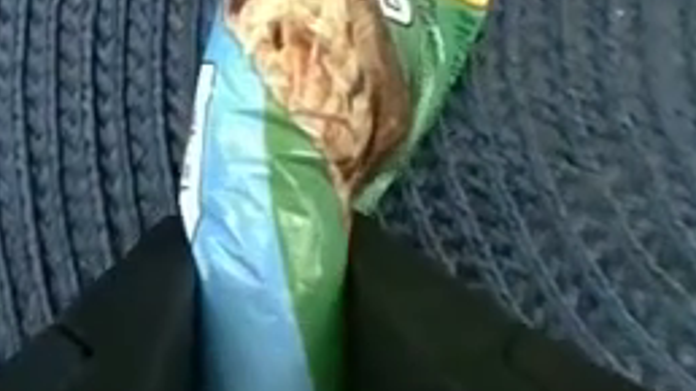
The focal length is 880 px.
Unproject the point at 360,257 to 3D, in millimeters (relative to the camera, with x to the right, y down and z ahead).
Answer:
(1, 6, 92)

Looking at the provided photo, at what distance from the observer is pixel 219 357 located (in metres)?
0.084

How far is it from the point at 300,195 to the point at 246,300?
1.1 cm

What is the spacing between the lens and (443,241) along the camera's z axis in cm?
11.2

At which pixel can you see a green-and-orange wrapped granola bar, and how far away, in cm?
[330,125], 8.8 cm

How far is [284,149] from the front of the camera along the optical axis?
0.281 ft

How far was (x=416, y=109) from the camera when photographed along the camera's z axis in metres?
0.097

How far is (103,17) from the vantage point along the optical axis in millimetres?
112

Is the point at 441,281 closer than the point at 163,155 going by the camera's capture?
Yes

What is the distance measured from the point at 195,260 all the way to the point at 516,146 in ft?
0.146

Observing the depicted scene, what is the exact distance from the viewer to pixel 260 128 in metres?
0.086

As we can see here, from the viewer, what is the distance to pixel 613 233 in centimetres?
11.3

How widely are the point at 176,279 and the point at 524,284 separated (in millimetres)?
47

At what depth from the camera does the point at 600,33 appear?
0.371ft

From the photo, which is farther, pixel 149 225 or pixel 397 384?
pixel 149 225

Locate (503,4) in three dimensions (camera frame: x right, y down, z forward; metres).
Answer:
(0.019, -0.024, 0.113)

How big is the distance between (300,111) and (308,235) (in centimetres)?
1.2
